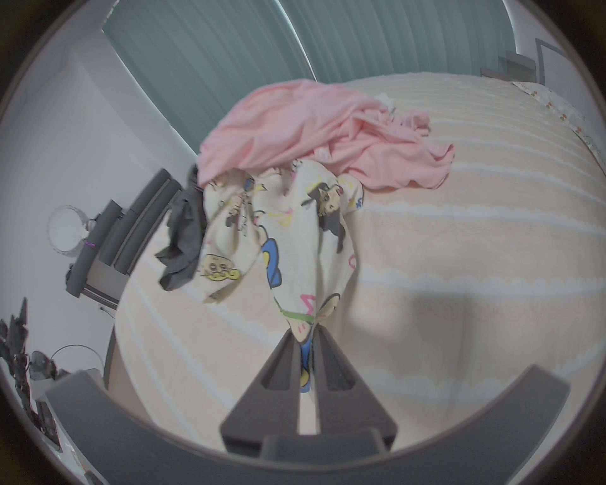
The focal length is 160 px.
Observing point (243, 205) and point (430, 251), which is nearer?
point (430, 251)

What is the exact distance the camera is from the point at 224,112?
48.23 inches

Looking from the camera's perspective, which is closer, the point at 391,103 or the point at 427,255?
the point at 427,255

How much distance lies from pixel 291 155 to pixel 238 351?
8.37 inches

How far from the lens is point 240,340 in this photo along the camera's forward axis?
139 mm

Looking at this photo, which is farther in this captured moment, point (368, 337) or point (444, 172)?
point (444, 172)

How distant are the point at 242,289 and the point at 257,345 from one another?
0.064 m

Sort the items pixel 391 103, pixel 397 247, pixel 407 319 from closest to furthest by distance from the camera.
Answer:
pixel 407 319 < pixel 397 247 < pixel 391 103

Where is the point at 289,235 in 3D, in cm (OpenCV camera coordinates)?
(-0.8, -0.5, 9.7)

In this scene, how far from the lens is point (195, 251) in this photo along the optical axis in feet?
0.748

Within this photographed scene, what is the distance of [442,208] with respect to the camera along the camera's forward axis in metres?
0.128

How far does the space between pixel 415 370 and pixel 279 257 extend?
11.7 centimetres

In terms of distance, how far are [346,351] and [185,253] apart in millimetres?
267

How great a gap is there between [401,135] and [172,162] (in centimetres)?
228.6

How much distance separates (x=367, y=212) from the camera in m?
0.162

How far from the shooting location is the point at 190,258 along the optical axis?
22.7 centimetres

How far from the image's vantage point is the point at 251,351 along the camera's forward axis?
12.8 cm

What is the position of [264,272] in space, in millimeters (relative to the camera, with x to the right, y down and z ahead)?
(-42, 32, 173)

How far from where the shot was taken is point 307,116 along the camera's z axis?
0.526 ft

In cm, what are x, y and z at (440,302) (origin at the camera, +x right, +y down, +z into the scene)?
(10.1, 4.3, 9.3)

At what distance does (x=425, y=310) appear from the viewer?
95 millimetres

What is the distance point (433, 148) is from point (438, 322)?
186mm

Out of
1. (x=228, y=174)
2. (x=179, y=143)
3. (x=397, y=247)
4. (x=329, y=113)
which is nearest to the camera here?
(x=397, y=247)
